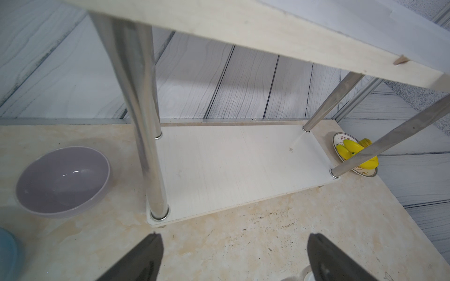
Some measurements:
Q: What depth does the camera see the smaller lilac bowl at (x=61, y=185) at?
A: 275 mm.
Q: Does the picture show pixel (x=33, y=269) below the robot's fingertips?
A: Yes.
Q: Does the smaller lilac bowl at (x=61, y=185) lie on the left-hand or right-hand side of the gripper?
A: Left.
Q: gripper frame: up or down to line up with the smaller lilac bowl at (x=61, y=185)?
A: Down.
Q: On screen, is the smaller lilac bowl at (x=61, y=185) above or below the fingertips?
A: Above.
